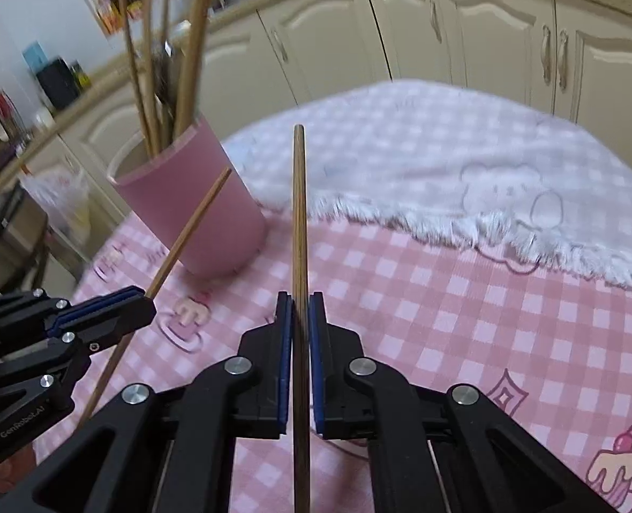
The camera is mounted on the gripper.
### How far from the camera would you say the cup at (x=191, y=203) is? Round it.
8 inches or so.

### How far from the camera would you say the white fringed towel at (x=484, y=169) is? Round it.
9 inches or so.

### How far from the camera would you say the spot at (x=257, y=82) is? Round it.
42 inches or so.

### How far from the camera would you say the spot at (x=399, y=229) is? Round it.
9 inches or so.

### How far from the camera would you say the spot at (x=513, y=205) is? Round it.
8 inches or so.

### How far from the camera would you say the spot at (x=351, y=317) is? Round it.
8 inches or so.

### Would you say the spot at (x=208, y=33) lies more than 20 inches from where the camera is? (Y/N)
Y

